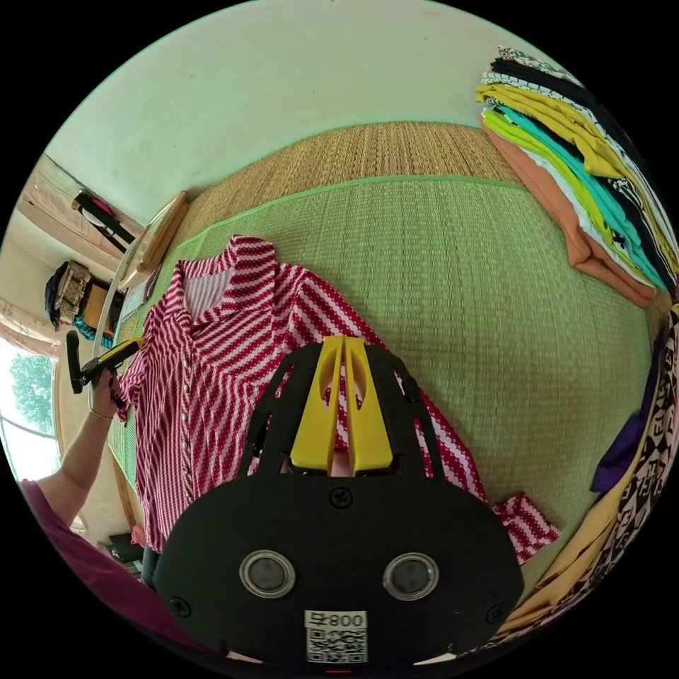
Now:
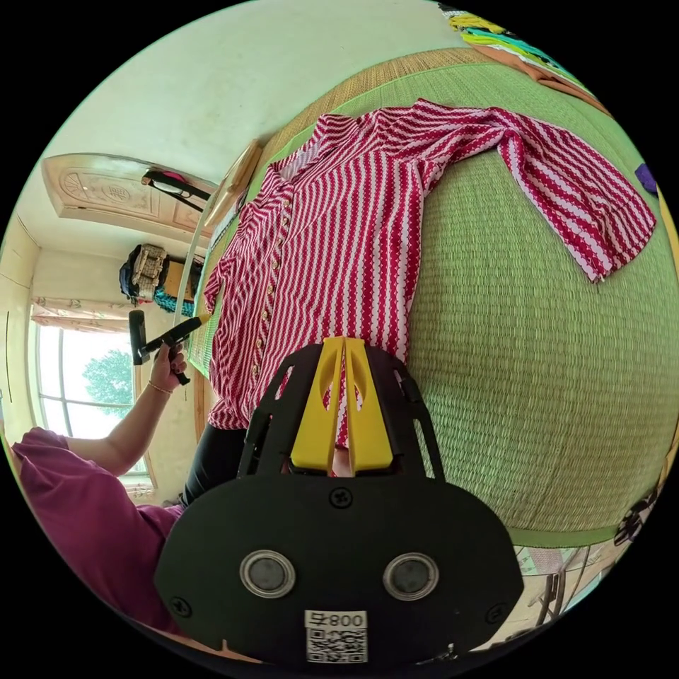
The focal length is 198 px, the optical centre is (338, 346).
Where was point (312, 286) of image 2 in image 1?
hidden
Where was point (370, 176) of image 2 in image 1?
hidden
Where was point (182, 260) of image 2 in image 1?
[106, 286]
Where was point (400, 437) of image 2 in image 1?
on the gripper
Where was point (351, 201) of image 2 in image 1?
hidden
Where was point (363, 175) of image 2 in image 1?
hidden
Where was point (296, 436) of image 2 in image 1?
on the gripper
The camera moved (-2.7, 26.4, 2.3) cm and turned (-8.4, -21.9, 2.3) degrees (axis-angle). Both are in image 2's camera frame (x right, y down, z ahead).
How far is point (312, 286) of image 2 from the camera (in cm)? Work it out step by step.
Match in image 1: hidden, so can't triangulate
Estimated depth ≈ 23.9 cm
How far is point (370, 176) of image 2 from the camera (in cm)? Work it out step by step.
Match in image 1: hidden, so can't triangulate
Estimated depth ≈ 18.5 cm
